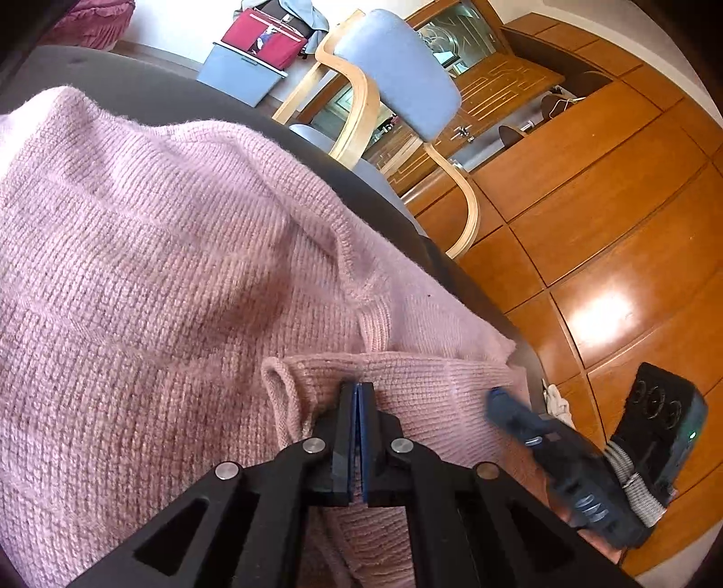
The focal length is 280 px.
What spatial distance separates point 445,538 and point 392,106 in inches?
33.68

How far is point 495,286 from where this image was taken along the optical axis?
1.10 metres

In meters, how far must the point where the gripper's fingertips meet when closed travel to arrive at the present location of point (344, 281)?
0.06

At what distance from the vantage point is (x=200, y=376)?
83 mm

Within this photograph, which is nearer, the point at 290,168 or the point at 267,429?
the point at 267,429

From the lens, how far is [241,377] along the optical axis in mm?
95

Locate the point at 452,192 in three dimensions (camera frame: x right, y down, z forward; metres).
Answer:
(0.520, -0.654, 1.338)

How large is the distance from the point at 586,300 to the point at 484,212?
63.3 cm

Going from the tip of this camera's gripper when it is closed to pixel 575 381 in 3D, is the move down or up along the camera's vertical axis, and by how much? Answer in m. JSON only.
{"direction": "down", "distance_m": 0.220}

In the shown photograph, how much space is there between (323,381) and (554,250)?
47.29 inches

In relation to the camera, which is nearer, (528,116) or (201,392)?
(201,392)

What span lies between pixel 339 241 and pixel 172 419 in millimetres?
116

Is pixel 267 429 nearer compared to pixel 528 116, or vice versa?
pixel 267 429

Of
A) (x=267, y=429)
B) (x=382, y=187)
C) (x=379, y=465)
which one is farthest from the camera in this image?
(x=382, y=187)

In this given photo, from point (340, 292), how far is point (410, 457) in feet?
0.32

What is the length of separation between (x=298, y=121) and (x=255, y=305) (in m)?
2.43

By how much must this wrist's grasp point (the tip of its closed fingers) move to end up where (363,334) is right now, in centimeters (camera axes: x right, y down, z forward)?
(0.4, -2.4, 1.3)

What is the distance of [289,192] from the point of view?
0.14 metres

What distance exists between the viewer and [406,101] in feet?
2.00

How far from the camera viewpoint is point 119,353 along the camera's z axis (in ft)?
0.21

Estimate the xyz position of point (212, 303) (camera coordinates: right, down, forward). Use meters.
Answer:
(-0.054, -0.004, 0.096)

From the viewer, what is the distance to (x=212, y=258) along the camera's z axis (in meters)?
0.10

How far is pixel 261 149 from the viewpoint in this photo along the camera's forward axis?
13.1 centimetres

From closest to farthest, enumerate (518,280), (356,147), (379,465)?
1. (379,465)
2. (356,147)
3. (518,280)

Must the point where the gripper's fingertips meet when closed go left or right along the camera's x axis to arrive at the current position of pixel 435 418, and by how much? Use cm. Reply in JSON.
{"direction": "right", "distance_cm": 4.2}

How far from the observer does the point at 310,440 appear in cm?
7.7

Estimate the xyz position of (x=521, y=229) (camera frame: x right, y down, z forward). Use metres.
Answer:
(0.732, -0.375, 1.036)
